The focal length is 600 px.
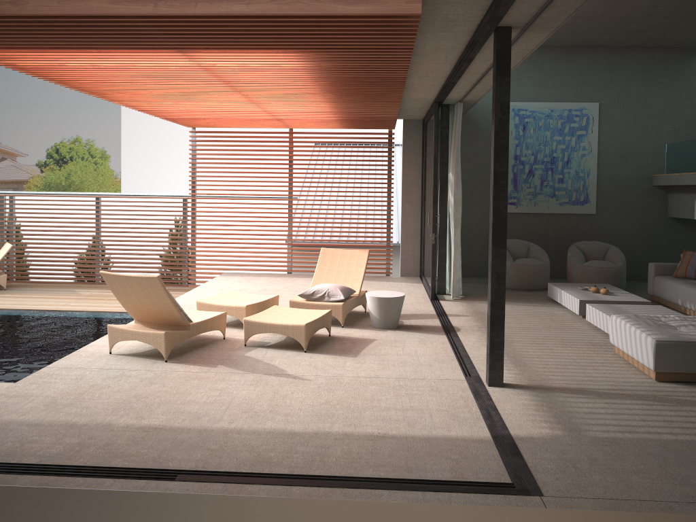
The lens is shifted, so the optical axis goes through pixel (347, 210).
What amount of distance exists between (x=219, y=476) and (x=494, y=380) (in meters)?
2.50

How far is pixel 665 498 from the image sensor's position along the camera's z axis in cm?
318

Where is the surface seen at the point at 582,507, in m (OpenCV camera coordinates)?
(1.20, 1.52, 3.08)

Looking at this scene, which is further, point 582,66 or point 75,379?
point 582,66

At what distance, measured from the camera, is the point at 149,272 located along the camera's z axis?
461 inches

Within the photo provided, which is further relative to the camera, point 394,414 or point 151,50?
point 151,50

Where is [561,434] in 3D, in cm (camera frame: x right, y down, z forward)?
(142, 149, 400)

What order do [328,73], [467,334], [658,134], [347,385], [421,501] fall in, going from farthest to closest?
[658,134], [467,334], [328,73], [347,385], [421,501]

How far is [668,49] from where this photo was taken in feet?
36.0

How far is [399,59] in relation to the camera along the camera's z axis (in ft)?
17.3

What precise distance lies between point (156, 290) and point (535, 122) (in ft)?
26.3

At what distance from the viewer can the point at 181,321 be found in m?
5.85

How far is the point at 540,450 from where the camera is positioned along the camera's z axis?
375 centimetres

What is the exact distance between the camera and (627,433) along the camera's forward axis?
403cm

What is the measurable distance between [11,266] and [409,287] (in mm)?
7903

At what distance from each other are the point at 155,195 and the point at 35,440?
1746 centimetres

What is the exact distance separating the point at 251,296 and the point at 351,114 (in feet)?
10.7

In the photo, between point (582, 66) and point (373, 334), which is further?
point (582, 66)

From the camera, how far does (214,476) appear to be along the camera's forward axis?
132 inches

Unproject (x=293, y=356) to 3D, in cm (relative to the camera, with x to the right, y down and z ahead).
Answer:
(-53, 142, 585)

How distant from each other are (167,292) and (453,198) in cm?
487

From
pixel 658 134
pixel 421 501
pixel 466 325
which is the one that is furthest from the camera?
pixel 658 134

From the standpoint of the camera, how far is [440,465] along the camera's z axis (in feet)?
11.7
